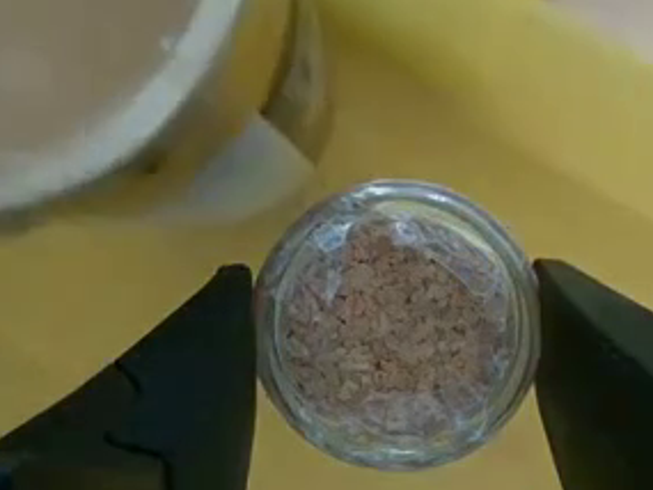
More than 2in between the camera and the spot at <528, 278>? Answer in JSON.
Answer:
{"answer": true}
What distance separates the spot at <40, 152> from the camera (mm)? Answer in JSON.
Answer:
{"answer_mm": 73}
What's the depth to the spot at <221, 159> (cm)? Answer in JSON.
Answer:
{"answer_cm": 9.9}
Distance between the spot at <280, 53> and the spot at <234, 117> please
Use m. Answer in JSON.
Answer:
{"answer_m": 0.012}
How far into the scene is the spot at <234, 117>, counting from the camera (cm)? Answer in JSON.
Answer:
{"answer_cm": 8.8}
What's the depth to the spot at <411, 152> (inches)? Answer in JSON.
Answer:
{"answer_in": 7.1}
